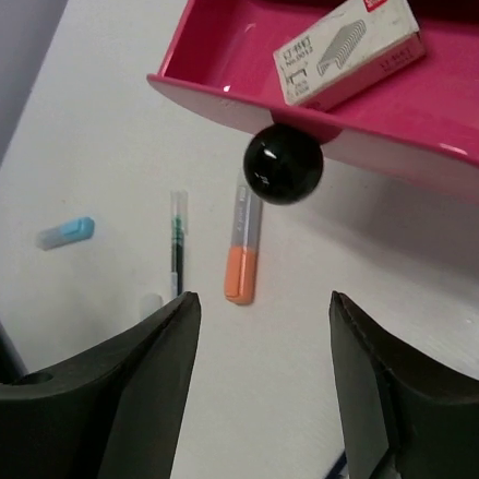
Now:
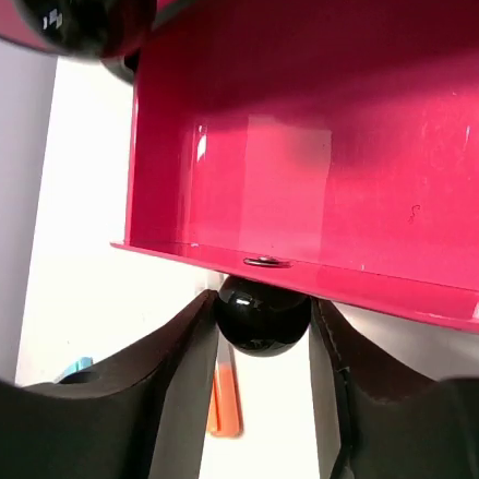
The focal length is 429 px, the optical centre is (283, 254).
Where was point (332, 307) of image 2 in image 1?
on the gripper
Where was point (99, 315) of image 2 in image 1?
[112, 183]
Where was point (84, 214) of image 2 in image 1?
[112, 84]
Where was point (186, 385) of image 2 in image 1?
on the gripper
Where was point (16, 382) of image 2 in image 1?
out of view
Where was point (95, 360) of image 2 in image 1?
[98, 221]
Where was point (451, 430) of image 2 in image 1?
on the gripper
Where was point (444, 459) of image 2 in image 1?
on the gripper
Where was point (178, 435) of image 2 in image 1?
on the gripper
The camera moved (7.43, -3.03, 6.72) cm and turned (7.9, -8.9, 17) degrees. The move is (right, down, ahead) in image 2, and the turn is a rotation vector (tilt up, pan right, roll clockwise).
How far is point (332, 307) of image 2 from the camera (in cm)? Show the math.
Match in image 1: it moves with the camera, so can't triangulate
Estimated depth ≈ 12.8 cm
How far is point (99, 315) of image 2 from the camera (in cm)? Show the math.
Match in image 1: (112, 183)
Lens distortion: small
Without the rotation = (112, 183) rotated by (-7.9, 8.9, -17) degrees = (181, 285)
Disparity in x = 181 - 99 = 82 px
Pixels from centre = 181 - 283 = -102 px
Depth = (focal length * move right - pixels from centre * move ahead) / disparity = (429 * 7.43 - (-102) * 6.72) / 82 = (3187.47 - (-685.44)) / 82 = 3872.91 / 82 = 47.2 cm
